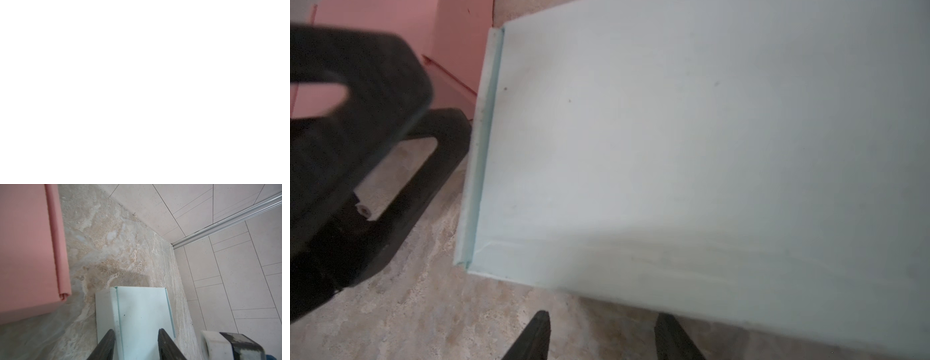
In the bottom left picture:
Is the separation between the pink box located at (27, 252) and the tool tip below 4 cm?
No.
